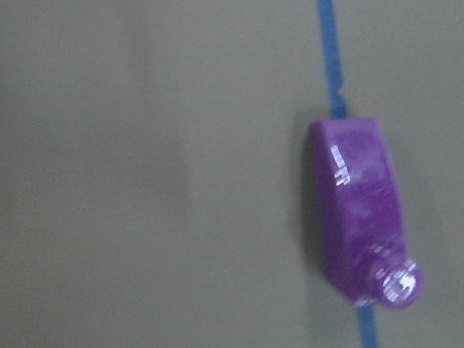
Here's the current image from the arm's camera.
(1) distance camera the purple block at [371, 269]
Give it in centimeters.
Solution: 23.4
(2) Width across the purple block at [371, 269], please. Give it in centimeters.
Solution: 4.1
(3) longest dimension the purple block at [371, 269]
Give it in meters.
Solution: 0.092
